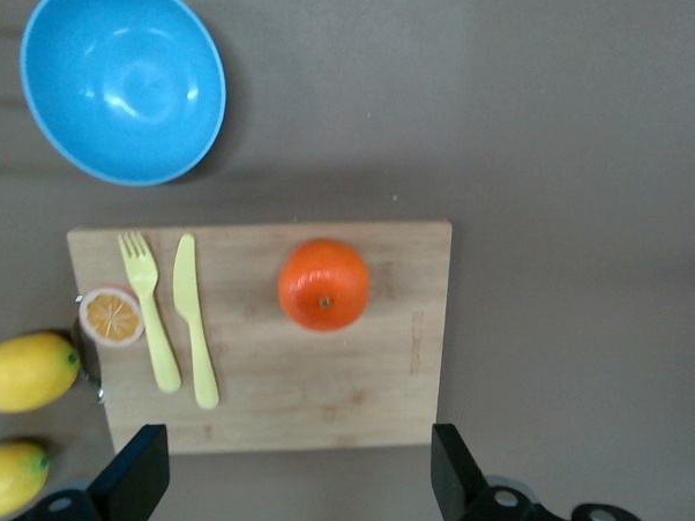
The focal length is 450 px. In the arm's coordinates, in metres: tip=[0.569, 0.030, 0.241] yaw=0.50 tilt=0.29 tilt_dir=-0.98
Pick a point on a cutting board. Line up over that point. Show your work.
Cutting board: pixel (357, 386)
Going straight down, the gripper lands at: (307, 249)
Gap right in the picture ≈ 0.043 m
Gap up in the picture ≈ -0.153 m
Picture right, in the arm's axes = (cos(yaw), sin(yaw)) = (cos(0.50), sin(0.50)) = (0.878, 0.479)
Picture up, in the arm's axes = (-sin(yaw), cos(yaw)) = (-0.479, 0.878)
Move = gap right × picture right + gap up × picture up = 0.043 × (0.878, 0.479) + (-0.153) × (-0.479, 0.878) = (0.111, -0.114) m
Goal = tip + move = (0.569, 0.030) + (0.111, -0.114) = (0.680, -0.084) m
Distance to move = √(0.111² + (-0.114)²) = 0.159 m
Already lined up (within 0.02 m)? 0.159 ≥ 0.02, so no
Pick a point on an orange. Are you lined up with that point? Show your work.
Orange: pixel (323, 277)
Going straight down, the gripper lands at: (307, 249)
Gap right in the picture ≈ 0.012 m
Gap up in the picture ≈ -0.016 m
Picture right, in the arm's axes = (cos(yaw), sin(yaw)) = (cos(0.50), sin(0.50)) = (0.878, 0.479)
Picture up, in the arm's axes = (-sin(yaw), cos(yaw)) = (-0.479, 0.878)
Move = gap right × picture right + gap up × picture up = 0.012 × (0.878, 0.479) + (-0.016) × (-0.479, 0.878) = (0.018, -0.008) m
Goal = tip + move = (0.569, 0.030) + (0.018, -0.008) = (0.587, 0.022) m
Distance to move = √(0.018² + (-0.008)²) = 0.01970 m
Lined up (within 0.02 m)? 0.01970 < 0.02, so yes
